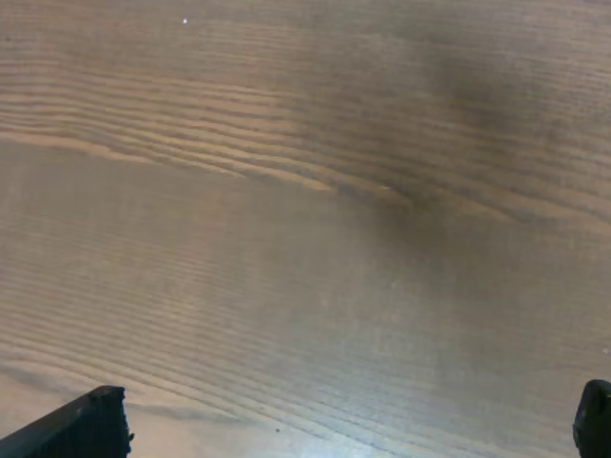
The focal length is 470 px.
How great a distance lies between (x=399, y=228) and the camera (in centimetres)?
35.3

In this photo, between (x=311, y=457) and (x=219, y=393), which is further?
(x=219, y=393)

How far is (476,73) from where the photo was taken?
1.223 feet

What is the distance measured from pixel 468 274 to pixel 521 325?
0.167 ft

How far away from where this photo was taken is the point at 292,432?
1.089ft

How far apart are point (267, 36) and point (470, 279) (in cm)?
26.9

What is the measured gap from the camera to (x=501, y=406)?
30.8cm

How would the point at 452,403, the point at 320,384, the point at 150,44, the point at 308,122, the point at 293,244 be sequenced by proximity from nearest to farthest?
the point at 452,403 → the point at 320,384 → the point at 293,244 → the point at 308,122 → the point at 150,44

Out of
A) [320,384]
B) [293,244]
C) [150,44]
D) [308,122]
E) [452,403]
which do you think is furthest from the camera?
[150,44]

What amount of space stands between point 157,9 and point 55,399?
0.35 m

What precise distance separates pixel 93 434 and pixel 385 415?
27.1cm

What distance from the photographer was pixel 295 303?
355mm

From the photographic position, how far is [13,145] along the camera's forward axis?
0.44m

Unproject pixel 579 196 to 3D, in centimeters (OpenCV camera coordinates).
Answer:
(20.2, -2.4, 33.2)

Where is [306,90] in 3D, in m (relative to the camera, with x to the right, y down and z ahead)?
(0.002, -0.116, 0.398)

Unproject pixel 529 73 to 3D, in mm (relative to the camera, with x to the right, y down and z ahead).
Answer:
(178, -124, 364)

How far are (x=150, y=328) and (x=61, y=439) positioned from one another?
0.31 metres

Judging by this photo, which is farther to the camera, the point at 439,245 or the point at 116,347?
the point at 116,347

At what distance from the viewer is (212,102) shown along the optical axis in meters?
0.41

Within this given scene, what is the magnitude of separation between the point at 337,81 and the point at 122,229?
215 mm

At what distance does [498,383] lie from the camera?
313mm

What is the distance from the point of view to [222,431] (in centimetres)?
34.2

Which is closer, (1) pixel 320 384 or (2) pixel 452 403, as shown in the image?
(2) pixel 452 403
